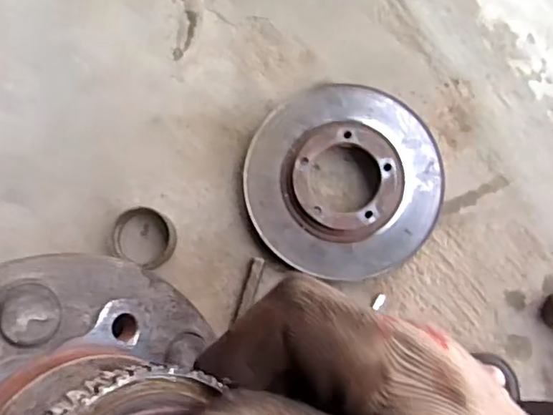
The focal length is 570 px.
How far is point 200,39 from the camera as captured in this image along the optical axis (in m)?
0.772

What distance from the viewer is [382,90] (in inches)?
29.61

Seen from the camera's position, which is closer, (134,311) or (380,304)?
(134,311)

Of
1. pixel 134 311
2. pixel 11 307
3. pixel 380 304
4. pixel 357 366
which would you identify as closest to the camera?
pixel 357 366

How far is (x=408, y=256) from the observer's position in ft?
2.348

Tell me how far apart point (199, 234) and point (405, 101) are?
32.4cm

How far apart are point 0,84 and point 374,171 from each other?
511mm

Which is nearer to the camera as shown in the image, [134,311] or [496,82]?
[134,311]

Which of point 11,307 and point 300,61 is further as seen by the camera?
point 300,61

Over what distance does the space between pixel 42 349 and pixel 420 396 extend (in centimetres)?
13.5

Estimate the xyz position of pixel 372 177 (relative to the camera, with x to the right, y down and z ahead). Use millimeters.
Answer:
(122, -38, 726)

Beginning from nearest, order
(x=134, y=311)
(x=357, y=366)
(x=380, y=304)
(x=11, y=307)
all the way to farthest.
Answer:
1. (x=357, y=366)
2. (x=11, y=307)
3. (x=134, y=311)
4. (x=380, y=304)

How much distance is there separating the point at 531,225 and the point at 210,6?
0.514 meters

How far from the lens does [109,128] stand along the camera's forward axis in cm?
75.4

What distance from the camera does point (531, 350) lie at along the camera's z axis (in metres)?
0.708

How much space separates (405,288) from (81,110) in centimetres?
48.3

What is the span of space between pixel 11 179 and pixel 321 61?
442 millimetres

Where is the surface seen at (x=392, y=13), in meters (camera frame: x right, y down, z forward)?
(0.157, -0.263, 0.770)

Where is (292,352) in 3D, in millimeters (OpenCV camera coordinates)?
(5, 47, 186)

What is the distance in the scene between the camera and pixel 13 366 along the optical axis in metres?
0.201

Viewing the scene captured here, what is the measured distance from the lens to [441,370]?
6.90 inches

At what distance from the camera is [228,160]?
2.454 feet

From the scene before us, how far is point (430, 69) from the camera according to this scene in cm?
76.7
